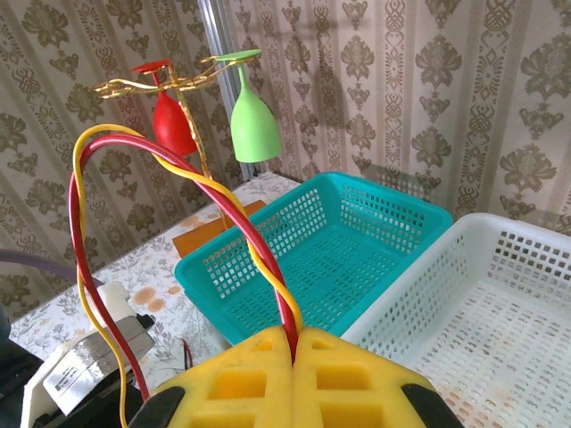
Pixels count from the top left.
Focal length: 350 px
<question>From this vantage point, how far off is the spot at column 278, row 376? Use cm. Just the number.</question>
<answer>6.7</answer>
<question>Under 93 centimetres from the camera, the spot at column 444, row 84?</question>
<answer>yes</answer>
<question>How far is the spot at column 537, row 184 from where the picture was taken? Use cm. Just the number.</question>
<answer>48.1</answer>
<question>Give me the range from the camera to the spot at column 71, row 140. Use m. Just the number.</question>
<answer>0.662</answer>
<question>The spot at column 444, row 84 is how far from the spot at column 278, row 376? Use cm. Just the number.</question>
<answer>54.1</answer>
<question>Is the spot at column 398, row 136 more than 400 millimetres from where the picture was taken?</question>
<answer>yes</answer>
